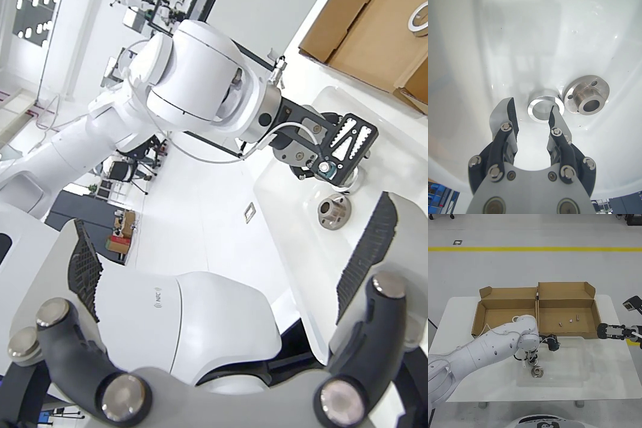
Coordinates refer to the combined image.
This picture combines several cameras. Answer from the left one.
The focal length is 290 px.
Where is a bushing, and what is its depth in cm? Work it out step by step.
Location: (334, 210)
Endpoints: (317, 212), (350, 212)
Apparent size = 350 - 317 = 33 px
Real size ≈ 4.8 cm
Distance = focal length * real size / apparent size = 290 * 4.8 / 33 = 42.2 cm
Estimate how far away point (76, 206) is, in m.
4.187
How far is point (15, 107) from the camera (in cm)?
565.4
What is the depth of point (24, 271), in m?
0.364
